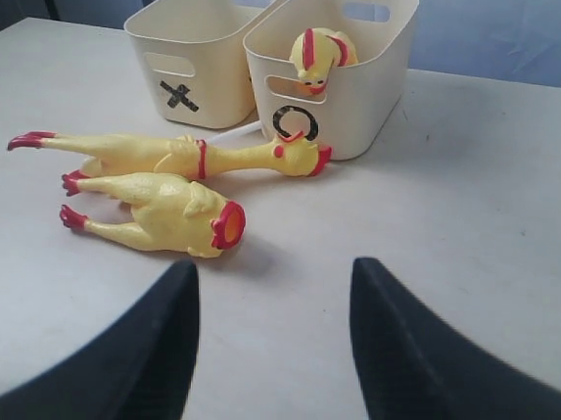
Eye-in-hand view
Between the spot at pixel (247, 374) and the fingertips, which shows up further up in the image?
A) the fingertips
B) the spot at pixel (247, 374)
A)
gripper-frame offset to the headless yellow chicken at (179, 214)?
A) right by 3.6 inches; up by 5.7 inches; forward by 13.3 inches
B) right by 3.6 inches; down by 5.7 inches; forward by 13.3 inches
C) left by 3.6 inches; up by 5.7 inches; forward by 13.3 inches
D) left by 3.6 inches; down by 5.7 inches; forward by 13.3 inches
D)
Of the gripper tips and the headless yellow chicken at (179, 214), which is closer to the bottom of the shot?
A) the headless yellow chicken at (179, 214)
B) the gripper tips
B)
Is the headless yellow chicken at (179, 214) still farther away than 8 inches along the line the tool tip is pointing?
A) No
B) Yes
B)
